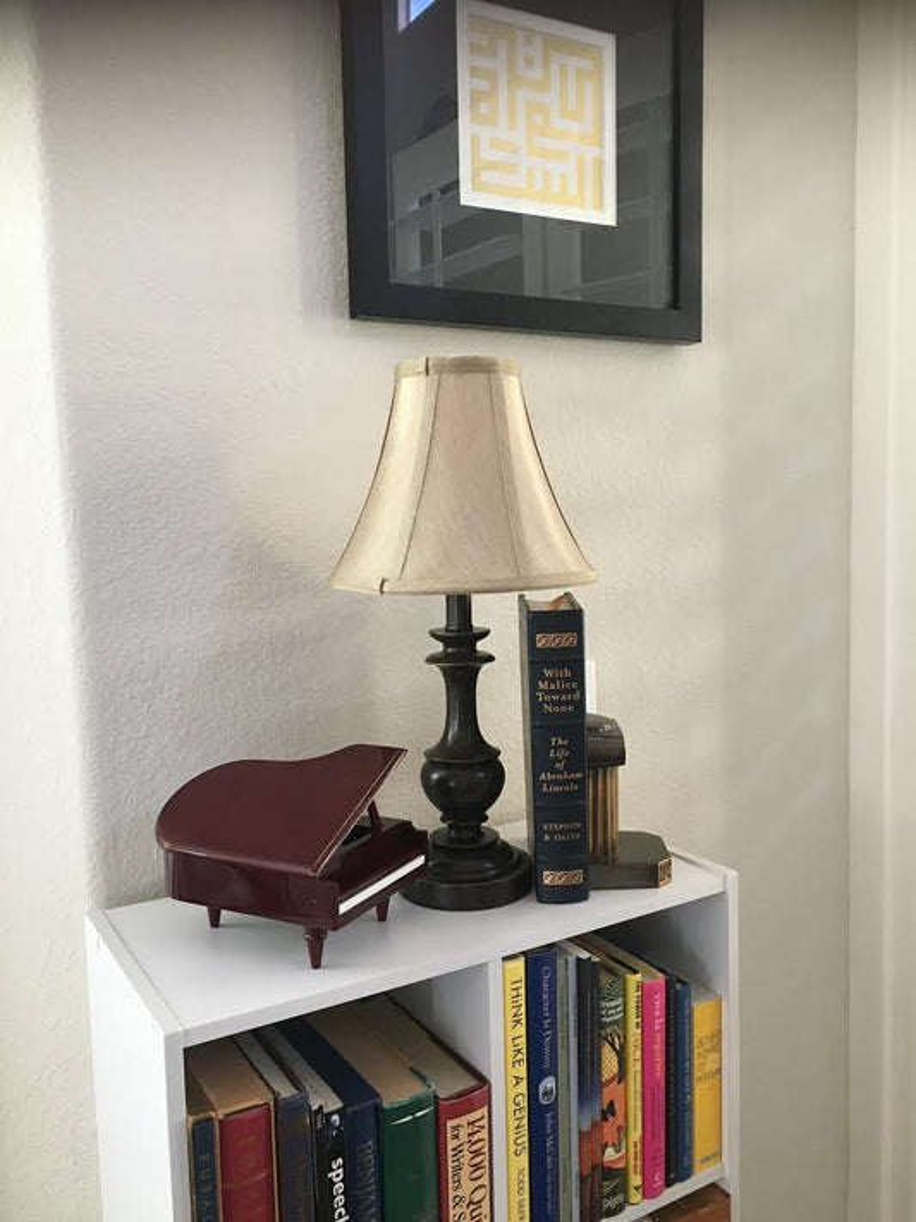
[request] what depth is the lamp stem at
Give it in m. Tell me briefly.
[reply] Approximately 1.35 meters.
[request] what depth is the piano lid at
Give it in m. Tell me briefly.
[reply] Approximately 1.27 meters.
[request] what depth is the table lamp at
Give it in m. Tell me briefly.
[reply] Approximately 1.26 meters.
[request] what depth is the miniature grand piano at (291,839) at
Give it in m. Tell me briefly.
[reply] Approximately 1.23 meters.
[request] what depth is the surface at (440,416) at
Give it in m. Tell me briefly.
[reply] Approximately 1.29 meters.
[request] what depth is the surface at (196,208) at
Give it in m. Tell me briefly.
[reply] Approximately 1.39 meters.
